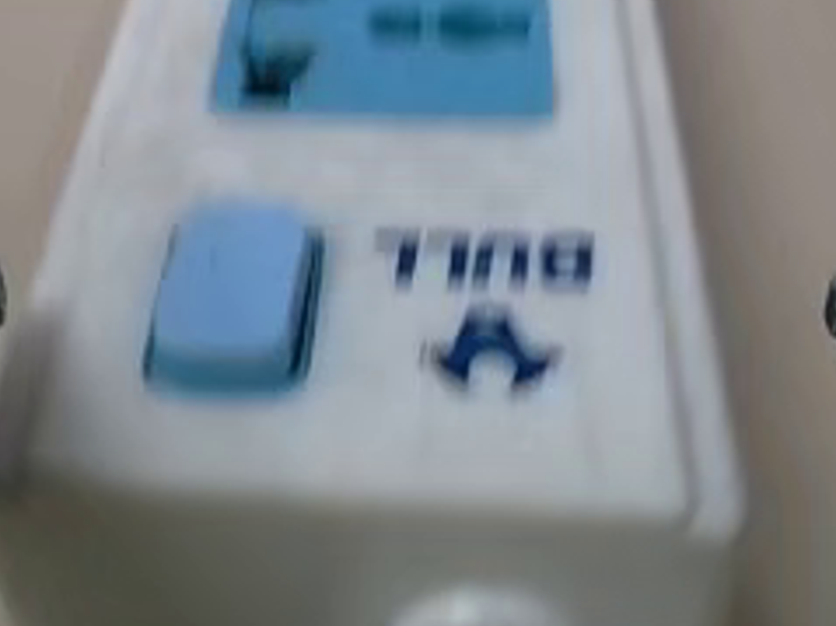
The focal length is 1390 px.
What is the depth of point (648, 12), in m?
0.16
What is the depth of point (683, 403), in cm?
11.3
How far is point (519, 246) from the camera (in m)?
0.12
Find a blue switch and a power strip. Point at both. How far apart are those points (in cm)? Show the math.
Blue switch: at (232, 323), depth ≈ 11.3 cm
Power strip: at (355, 414), depth ≈ 11.0 cm
Offset in the image plane ≈ 1.2 cm
Depth offset = 11.3 - 11.0 = 0.3 cm
Straight-line distance = sqrt(offset in the image plane^2 + depth offset^2) = sqrt(1.2^2 + 0.3^2) = 1.2 cm
